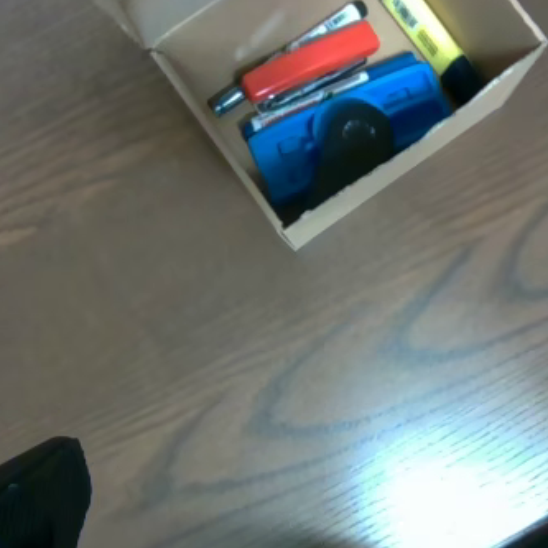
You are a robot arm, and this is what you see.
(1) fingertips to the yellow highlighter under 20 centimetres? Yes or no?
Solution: No
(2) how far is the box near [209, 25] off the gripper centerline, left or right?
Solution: Left: 7.1 centimetres
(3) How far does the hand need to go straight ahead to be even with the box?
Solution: Approx. 28.6 centimetres
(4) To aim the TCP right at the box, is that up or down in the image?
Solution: Up
